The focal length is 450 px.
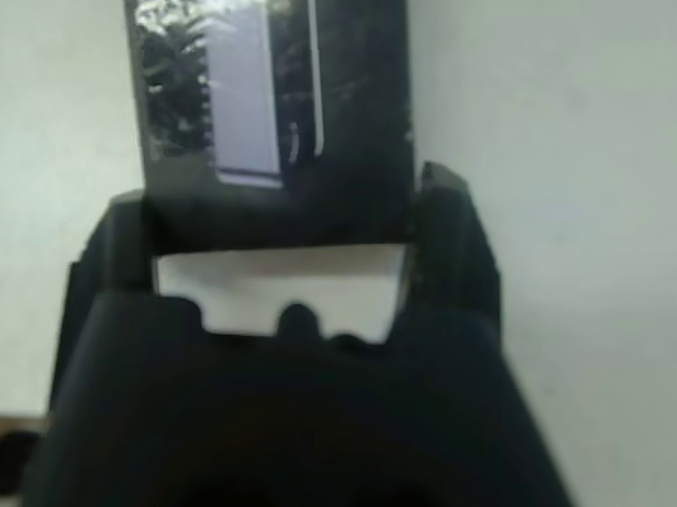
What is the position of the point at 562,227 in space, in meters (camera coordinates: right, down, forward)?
(0.057, -0.007, 0.126)

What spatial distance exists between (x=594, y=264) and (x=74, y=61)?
0.151 metres

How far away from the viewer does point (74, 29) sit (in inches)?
4.51

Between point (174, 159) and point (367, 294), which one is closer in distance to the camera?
point (174, 159)

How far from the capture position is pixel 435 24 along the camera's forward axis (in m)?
0.124

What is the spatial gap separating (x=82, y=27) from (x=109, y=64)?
1.4 centimetres

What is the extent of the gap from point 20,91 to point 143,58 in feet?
0.176

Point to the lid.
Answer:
(261, 24)

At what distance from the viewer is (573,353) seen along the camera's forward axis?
12.5 cm

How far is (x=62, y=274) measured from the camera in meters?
0.112

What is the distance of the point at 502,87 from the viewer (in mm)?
126

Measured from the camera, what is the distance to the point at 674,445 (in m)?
0.127

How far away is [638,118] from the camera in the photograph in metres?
0.129

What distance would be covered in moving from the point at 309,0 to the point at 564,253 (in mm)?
89

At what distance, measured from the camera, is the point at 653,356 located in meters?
0.127

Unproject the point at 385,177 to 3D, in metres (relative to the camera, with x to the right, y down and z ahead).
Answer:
(0.010, -0.016, 0.097)
